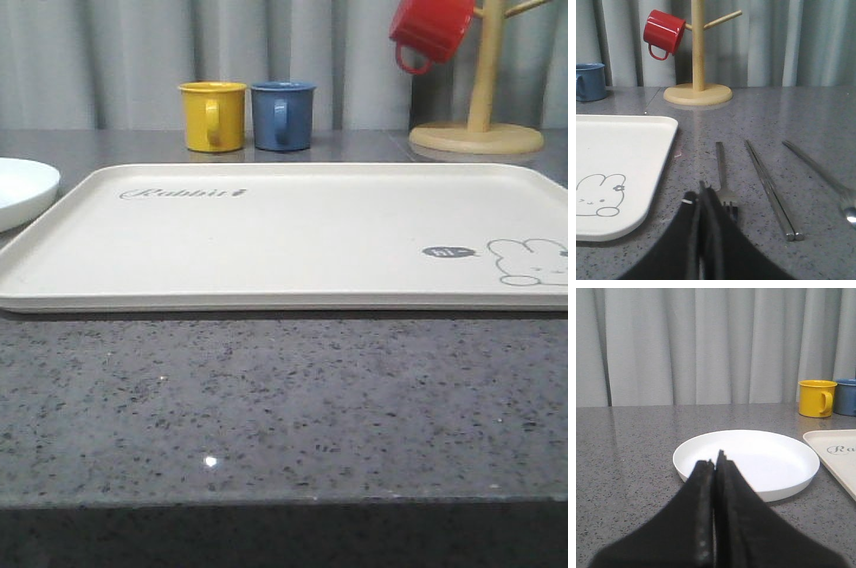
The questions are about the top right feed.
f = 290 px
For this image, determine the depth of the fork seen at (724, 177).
31.6 cm from the camera.
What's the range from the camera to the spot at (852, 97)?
Around 61.9 cm.
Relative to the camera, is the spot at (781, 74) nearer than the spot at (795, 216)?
No
